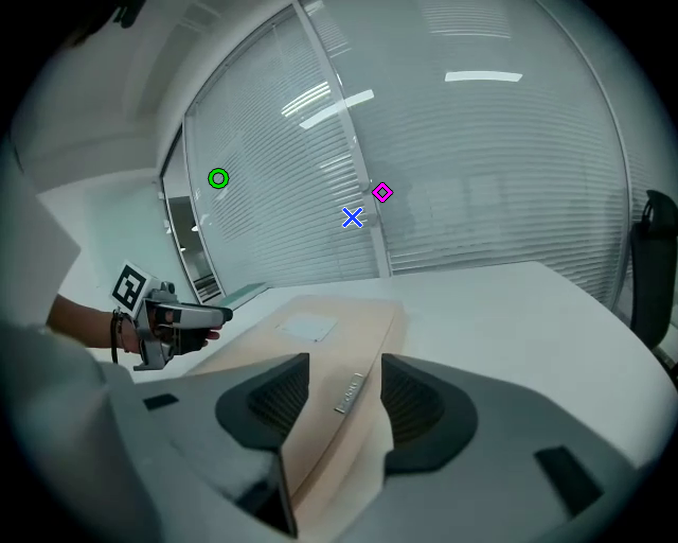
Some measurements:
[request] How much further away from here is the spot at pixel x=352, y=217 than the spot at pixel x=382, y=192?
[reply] 0.072 m.
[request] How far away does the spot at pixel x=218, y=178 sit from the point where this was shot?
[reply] 0.667 m.
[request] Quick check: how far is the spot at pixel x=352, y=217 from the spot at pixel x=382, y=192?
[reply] 0.124 m.
